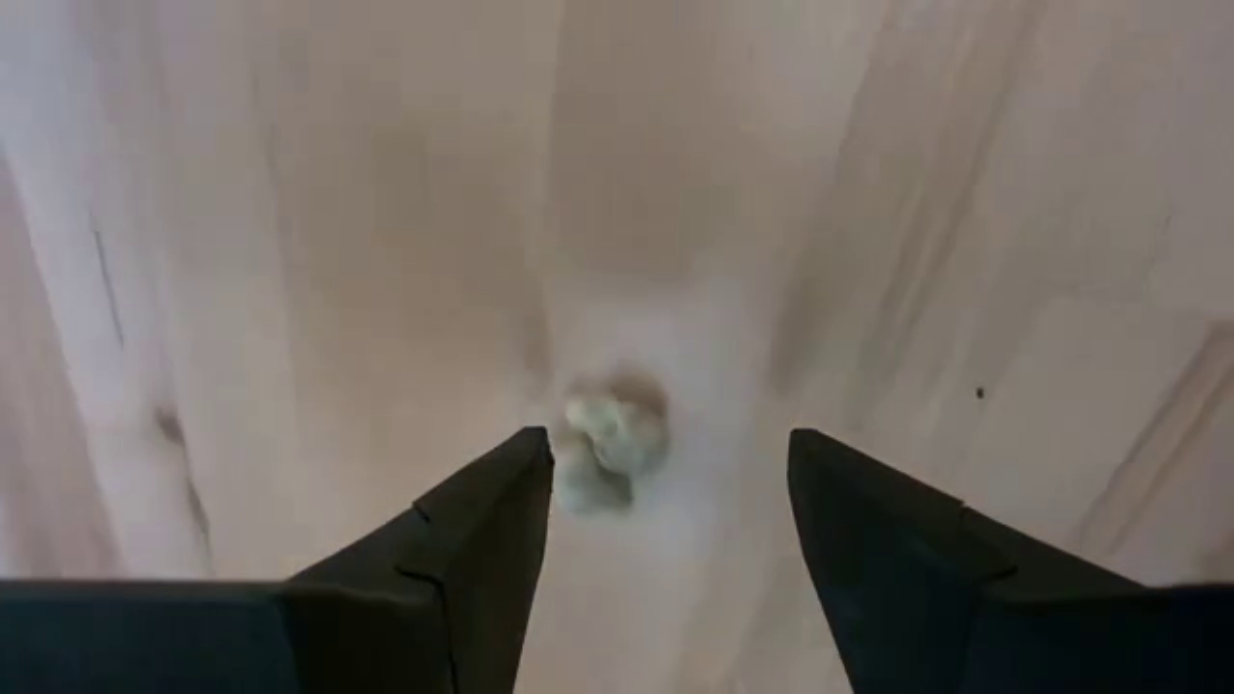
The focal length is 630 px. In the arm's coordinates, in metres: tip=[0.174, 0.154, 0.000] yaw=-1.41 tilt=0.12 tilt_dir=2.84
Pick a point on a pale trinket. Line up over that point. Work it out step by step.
Pale trinket: at (616, 432)
Spot straight below the gripper: (677, 421)
Offset right in the picture ≈ -0.011 m
Offset up in the picture ≈ -0.002 m
Picture right, in the arm's axes = (cos(yaw), sin(yaw)) = (cos(-1.41), sin(-1.41)) = (0.160, -0.987)
Picture up, in the arm's axes = (-sin(yaw), cos(yaw)) = (0.987, 0.160)
Move = offset right × picture right + offset up × picture up = -0.011 × (0.160, -0.987) + (-0.002) × (0.987, 0.160) = (-0.004, 0.011) m
New position = tip + move = (0.174, 0.154) + (-0.004, 0.011) = (0.170, 0.165) m
Distance to move = √((-0.004)² + 0.011²) = 0.012 m
Already lined up (within 0.02 m)? 0.012 < 0.02, so yes
